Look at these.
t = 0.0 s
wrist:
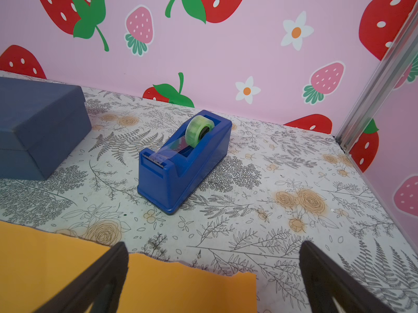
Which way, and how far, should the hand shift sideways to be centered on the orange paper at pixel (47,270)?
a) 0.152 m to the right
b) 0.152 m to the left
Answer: b
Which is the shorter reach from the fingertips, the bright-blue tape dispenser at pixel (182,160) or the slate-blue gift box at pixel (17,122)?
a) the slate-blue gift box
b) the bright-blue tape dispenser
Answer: b
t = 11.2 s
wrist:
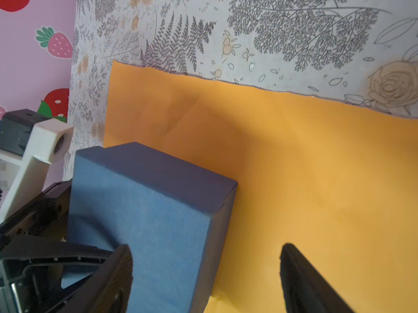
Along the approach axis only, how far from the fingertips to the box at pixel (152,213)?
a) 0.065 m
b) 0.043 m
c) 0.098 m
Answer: a
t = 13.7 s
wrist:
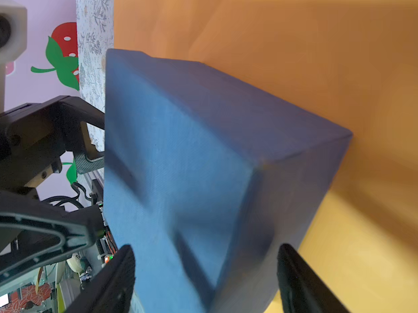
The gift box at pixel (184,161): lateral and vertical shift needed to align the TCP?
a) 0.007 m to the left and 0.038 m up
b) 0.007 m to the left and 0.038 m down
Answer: a
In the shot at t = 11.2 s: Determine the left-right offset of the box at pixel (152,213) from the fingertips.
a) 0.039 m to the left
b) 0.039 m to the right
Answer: a
